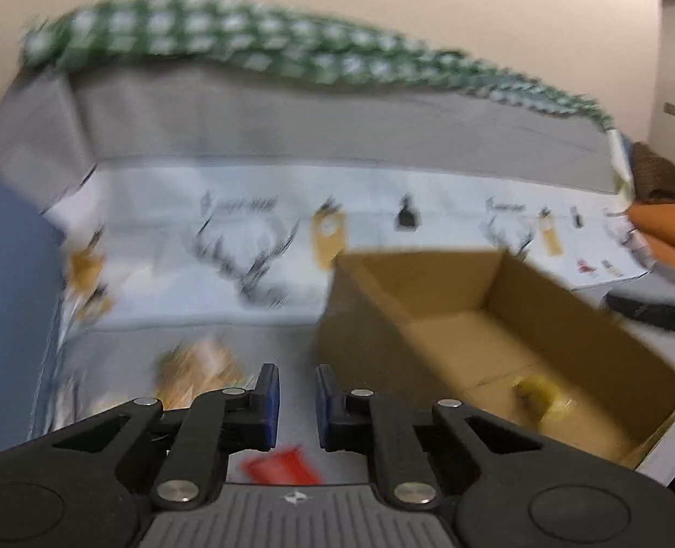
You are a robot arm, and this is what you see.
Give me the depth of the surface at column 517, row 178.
91.1 cm
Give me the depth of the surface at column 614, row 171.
117.4 cm
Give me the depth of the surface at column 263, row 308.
53.4 cm
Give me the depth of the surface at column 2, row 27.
45.1 cm
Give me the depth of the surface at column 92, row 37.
42.1 cm
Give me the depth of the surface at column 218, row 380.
35.8 cm
